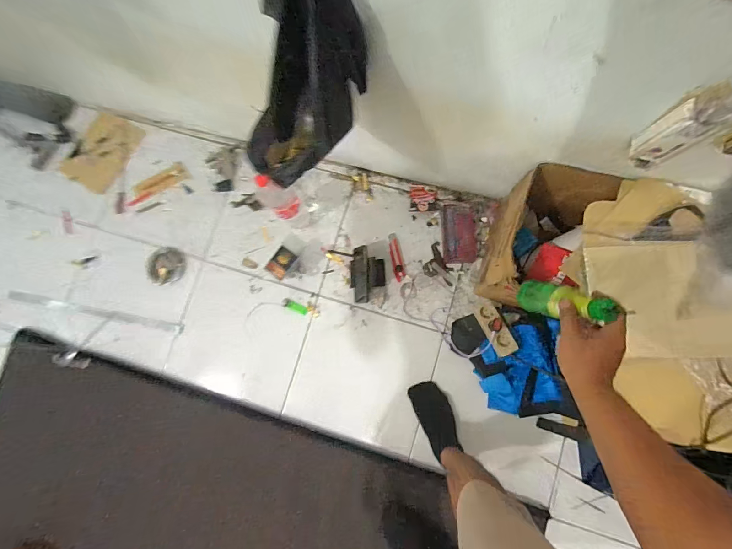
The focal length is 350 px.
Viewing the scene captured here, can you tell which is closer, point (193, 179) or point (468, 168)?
point (468, 168)

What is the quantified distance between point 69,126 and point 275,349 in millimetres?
1120

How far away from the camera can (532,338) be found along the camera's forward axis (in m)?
0.961

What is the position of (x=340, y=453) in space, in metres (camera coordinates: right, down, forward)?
(-0.080, 0.551, 1.067)

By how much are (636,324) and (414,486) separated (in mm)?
741

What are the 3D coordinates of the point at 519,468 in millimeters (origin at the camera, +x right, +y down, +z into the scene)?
(435, 553, 984)

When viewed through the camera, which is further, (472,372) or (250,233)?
(250,233)

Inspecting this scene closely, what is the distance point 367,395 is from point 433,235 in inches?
21.04

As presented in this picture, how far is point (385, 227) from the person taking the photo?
42.90 inches

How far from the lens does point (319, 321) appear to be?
42.08 inches

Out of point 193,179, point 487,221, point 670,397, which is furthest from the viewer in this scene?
point 193,179

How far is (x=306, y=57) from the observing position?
1.921 feet

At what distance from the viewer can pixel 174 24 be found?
40.28 inches

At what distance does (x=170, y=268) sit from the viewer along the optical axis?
113.1cm

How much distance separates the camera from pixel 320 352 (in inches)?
42.02

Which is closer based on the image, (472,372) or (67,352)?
(472,372)

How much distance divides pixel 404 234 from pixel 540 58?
59.6cm

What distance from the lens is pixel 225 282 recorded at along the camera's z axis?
1104mm

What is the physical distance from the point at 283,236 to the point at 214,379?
50.7cm

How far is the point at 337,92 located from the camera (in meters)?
0.648

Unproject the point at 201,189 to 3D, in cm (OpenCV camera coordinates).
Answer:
(-54.9, -28.3, 115.5)

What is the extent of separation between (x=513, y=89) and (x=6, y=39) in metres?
1.548

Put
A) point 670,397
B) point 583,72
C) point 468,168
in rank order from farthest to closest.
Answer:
point 468,168
point 670,397
point 583,72
